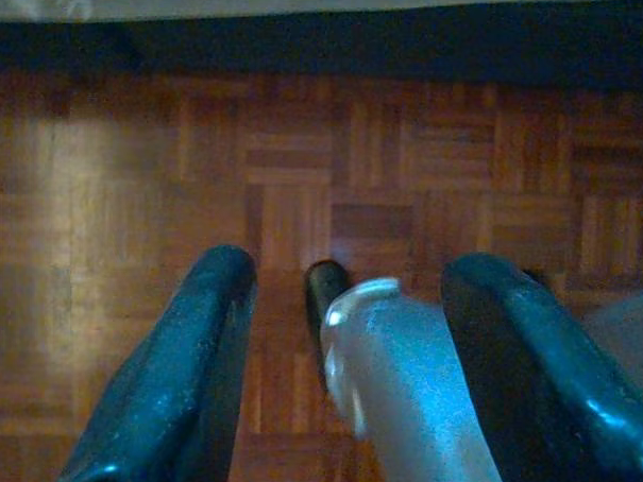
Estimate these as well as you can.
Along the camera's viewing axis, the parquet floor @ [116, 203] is 64.1 cm out.
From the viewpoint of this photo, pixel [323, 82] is 65.6 cm away.
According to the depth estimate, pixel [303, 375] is 66.6 cm from the camera.
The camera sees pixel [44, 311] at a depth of 63.9 cm.
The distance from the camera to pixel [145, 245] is 64.2 cm.
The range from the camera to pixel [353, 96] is 66.2 cm.
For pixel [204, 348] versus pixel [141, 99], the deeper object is pixel [141, 99].
